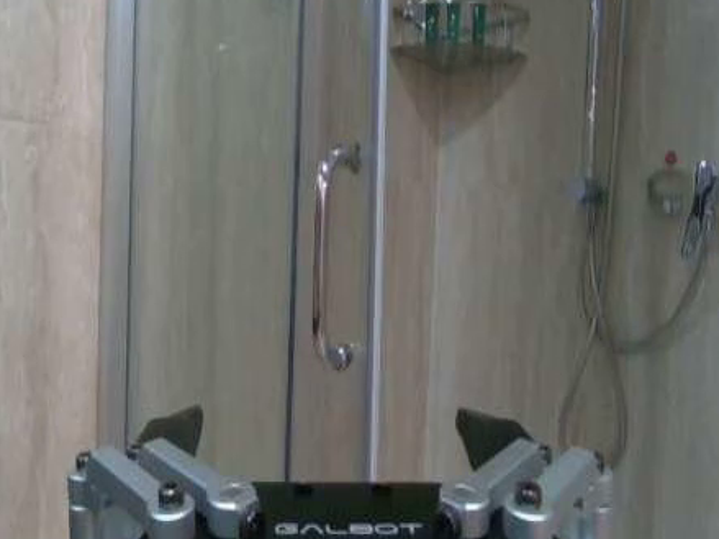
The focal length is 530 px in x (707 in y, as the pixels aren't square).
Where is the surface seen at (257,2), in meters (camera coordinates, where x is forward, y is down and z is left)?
(0.526, -0.203, 0.103)

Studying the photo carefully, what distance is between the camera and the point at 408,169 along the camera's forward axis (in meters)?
1.206

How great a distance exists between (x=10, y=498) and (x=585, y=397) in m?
0.970

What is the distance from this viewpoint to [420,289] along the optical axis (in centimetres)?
126.8

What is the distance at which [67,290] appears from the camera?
658 mm

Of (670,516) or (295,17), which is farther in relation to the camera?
(670,516)

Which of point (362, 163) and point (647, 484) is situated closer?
point (362, 163)

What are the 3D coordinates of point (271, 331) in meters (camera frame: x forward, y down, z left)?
(0.506, 0.044, 0.085)

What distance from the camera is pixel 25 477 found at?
0.636 metres

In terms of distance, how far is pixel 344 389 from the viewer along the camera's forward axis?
0.465 meters

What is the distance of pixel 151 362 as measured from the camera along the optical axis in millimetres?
656

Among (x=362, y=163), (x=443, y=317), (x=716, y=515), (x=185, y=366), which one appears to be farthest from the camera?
(x=443, y=317)

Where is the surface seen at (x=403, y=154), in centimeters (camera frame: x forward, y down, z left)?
(118.5, -19.1, -9.5)

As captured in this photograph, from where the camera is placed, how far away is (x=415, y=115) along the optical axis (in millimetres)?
1208

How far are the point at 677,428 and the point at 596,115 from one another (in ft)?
1.444

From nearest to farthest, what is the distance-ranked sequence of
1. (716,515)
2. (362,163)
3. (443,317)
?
(362,163) < (716,515) < (443,317)

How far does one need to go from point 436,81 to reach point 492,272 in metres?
0.355

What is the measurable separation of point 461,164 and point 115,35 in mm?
797

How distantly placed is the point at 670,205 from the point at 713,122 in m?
0.118

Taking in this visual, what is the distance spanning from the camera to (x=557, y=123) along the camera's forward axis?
3.627 ft

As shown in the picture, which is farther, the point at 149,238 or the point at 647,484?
the point at 647,484

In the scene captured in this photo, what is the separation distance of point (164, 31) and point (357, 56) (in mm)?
307

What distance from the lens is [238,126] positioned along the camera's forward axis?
1.796ft
